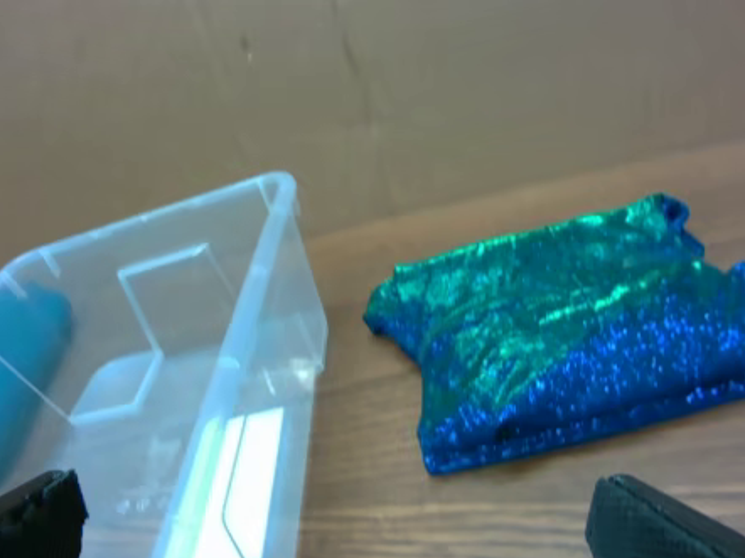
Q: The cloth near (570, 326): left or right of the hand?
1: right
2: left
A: 1
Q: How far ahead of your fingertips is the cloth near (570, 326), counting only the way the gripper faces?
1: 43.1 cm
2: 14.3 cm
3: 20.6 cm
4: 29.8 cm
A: 3
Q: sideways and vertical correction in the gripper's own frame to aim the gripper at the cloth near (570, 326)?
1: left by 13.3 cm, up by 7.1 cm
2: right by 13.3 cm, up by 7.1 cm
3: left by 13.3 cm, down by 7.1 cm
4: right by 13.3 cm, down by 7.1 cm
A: 4
